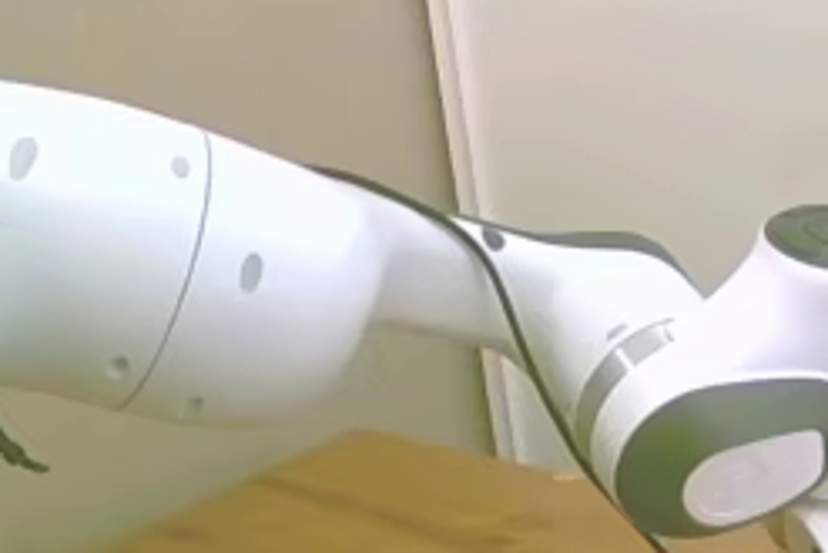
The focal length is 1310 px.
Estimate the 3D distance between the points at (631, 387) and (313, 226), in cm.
18.1
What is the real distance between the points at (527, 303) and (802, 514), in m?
0.17
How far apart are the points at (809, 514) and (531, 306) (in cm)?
17.2
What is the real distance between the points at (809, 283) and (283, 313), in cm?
24.0
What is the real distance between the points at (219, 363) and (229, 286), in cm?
2.9
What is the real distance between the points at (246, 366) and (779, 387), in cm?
23.9
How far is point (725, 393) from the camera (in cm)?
57.2
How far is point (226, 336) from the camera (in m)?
0.45
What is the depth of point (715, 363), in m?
0.58
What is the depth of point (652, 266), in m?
0.66
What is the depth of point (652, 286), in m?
0.64
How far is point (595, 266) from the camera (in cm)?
65.7
